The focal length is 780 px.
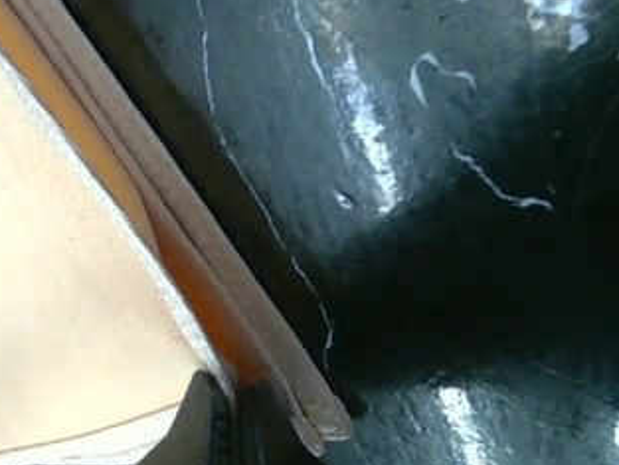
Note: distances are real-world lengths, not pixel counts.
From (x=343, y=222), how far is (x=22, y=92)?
5.7cm

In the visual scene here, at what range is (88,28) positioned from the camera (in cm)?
12.5

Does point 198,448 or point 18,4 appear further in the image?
point 18,4

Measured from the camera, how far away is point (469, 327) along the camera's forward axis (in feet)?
0.361

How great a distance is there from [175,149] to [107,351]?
67 mm

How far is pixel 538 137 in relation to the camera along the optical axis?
0.088m

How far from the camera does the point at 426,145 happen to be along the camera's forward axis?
9.8cm

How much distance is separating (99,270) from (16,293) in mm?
43

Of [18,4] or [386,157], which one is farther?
[18,4]

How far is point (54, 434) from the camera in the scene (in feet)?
0.728

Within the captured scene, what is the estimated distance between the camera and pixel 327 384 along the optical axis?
13.8 centimetres

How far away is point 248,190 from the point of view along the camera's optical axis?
12.3 cm

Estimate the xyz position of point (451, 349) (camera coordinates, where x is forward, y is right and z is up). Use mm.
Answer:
(115, 21, -17)

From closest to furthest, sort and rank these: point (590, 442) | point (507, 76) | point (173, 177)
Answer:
1. point (507, 76)
2. point (590, 442)
3. point (173, 177)

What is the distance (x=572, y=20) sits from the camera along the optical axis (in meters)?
0.079

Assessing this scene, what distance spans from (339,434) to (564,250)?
65mm

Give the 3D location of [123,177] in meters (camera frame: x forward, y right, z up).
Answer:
(0.131, -0.032, 0.009)

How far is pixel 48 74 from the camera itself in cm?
12.9

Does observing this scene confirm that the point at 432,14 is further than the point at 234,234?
No

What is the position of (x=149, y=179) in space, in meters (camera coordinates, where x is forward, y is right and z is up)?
(0.132, -0.027, 0.009)

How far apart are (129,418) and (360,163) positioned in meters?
0.109

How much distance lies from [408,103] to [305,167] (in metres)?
0.021

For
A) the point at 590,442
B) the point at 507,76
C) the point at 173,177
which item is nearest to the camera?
the point at 507,76
